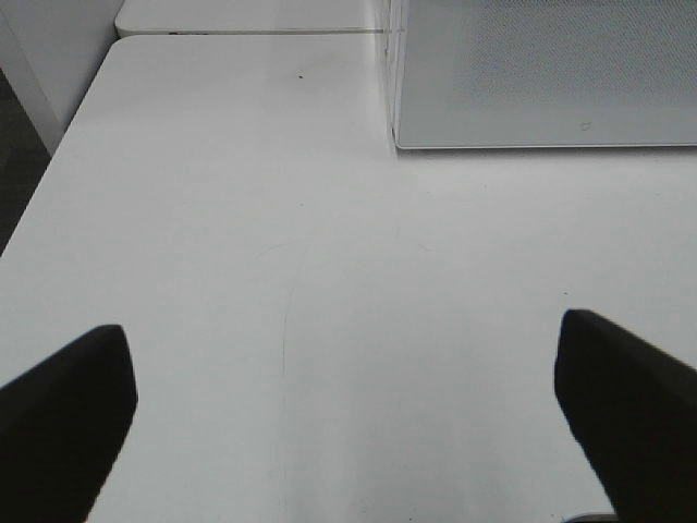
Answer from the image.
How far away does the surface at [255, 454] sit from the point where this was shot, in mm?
~351 millimeters.

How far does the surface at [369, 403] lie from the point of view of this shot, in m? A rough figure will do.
~0.37 meters.

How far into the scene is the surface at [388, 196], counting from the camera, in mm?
~505 millimeters.

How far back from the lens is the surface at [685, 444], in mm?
~81 millimeters.

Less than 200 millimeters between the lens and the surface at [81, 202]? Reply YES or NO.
NO.

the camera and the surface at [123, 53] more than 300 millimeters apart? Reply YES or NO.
YES.

